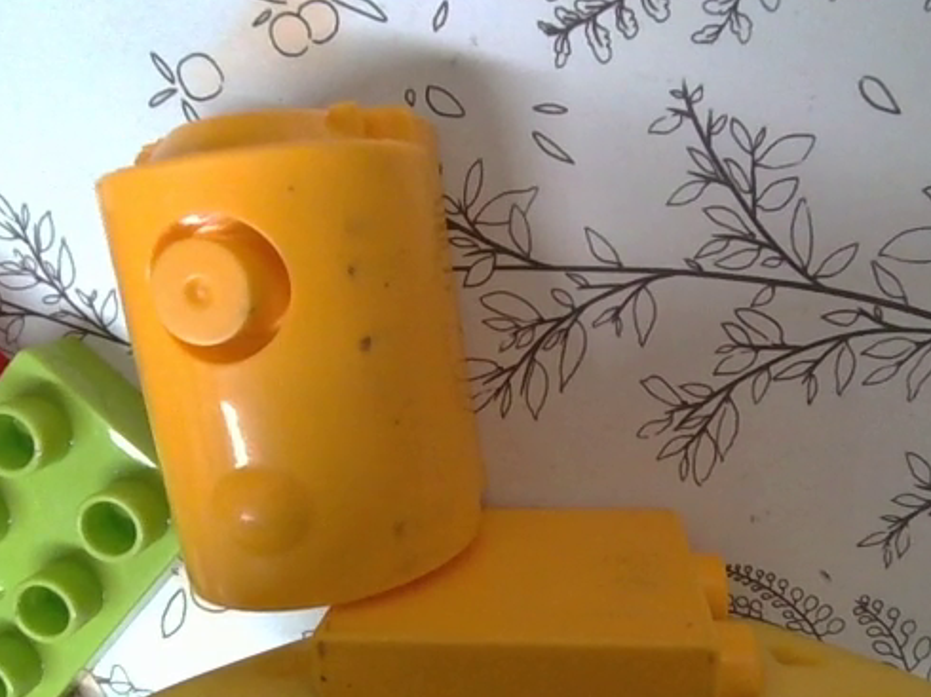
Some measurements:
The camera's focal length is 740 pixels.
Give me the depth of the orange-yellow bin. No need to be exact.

0.07 meters

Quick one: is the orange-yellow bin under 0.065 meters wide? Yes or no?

yes

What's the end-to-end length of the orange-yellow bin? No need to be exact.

0.05 meters

